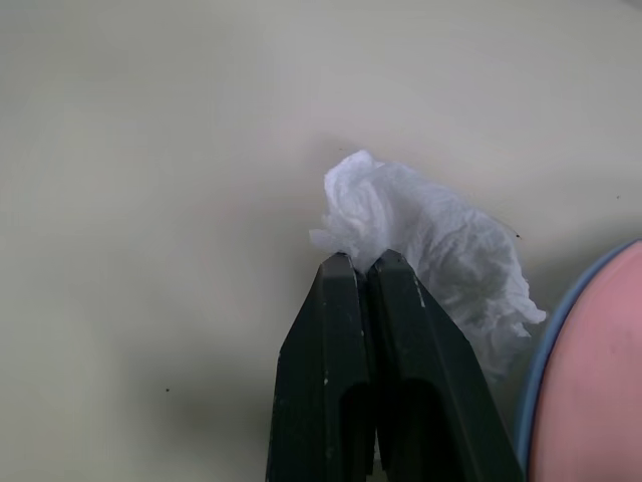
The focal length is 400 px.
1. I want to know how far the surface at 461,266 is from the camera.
~9.3 cm
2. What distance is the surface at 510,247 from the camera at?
~9.1 cm
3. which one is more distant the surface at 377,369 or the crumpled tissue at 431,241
the crumpled tissue at 431,241
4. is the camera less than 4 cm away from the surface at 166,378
no
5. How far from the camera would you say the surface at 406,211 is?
~9.8 cm
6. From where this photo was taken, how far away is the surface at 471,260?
~9.3 cm
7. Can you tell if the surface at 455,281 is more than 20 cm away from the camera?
no
